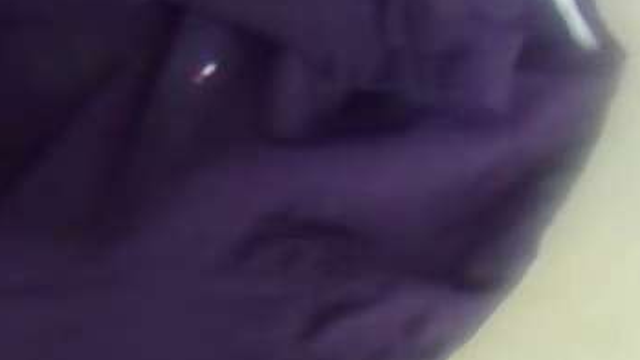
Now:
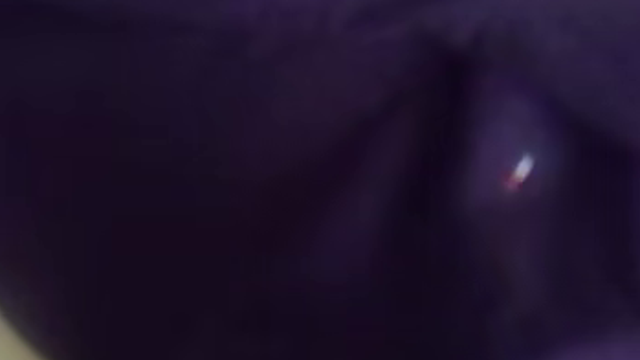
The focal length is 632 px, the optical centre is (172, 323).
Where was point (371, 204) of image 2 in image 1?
[114, 119]
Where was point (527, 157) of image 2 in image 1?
[212, 61]
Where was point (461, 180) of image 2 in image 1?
[168, 92]
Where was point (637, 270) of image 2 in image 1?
[289, 126]
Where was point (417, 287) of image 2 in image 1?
[135, 163]
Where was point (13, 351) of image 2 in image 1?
out of view
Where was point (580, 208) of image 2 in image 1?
[249, 94]
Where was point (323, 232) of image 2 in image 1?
[84, 142]
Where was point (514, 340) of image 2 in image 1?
[197, 184]
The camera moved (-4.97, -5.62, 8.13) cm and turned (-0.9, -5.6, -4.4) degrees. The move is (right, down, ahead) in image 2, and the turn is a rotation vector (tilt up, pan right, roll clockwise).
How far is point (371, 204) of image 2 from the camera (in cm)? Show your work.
Same point in image 1: (114, 119)
Lens distortion: too large to triangulate
Depth ≈ 17.4 cm
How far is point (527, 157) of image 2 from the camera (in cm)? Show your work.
Same point in image 1: (212, 61)
Lens distortion: too large to triangulate
Depth ≈ 14.9 cm
